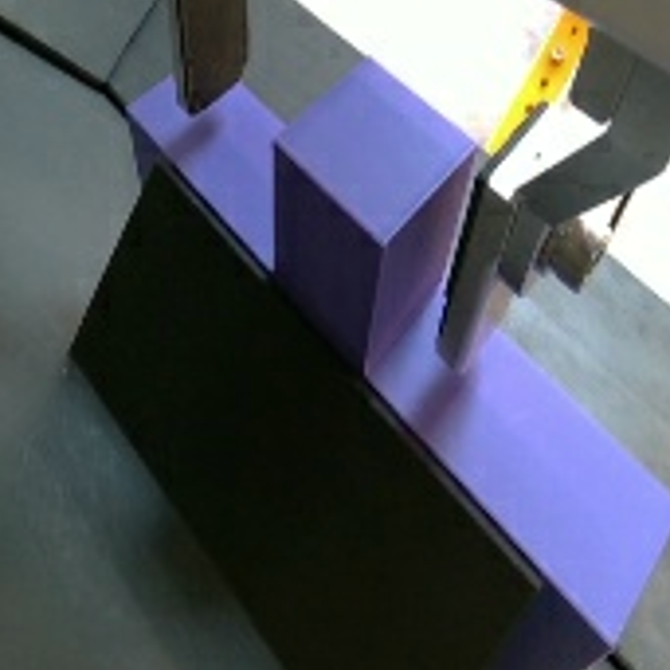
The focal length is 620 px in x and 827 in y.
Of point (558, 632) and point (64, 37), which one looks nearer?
point (558, 632)

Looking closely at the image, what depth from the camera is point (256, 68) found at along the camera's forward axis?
1.663ft

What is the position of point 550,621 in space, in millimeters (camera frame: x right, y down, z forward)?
(44, 44, 130)

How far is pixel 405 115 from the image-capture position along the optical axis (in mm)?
128

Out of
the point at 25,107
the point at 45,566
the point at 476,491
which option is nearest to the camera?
the point at 45,566

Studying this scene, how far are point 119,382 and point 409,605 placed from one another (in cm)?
8.6

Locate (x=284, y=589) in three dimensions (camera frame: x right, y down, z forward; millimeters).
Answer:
(-12, 43, 140)

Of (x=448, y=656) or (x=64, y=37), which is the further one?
(x=64, y=37)

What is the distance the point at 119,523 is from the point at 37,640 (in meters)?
0.036

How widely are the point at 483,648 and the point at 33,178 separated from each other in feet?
0.710

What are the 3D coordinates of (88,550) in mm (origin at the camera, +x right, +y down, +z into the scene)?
(-49, 32, 120)

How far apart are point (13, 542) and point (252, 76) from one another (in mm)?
438

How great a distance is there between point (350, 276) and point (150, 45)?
45.0cm

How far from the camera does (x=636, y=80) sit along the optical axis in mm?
86

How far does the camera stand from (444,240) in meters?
0.138

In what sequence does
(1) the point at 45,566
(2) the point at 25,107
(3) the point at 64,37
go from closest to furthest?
(1) the point at 45,566
(2) the point at 25,107
(3) the point at 64,37

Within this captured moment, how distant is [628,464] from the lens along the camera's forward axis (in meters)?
0.136

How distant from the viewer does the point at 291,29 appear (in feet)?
1.764

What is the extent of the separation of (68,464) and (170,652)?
0.041m

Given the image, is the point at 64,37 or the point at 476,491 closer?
the point at 476,491

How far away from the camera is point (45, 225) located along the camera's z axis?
0.219 metres

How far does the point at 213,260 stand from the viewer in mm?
151

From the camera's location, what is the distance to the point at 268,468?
0.143 metres
